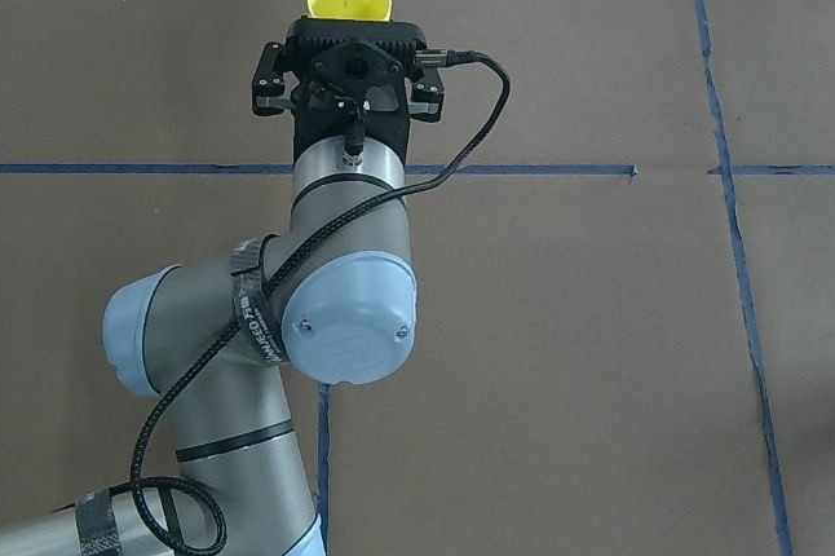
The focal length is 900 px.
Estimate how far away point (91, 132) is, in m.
0.908
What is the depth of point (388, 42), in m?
0.552
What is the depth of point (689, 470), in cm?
79.4
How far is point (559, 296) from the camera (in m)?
0.853
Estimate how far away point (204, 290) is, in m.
0.541
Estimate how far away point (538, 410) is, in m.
0.815
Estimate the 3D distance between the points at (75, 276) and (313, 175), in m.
0.379
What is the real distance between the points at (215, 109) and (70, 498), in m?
0.403
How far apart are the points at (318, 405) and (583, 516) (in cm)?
25.0
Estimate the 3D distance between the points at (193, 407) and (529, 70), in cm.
57.1
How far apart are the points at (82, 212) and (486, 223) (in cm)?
39.6
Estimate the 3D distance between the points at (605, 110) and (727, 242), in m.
0.179
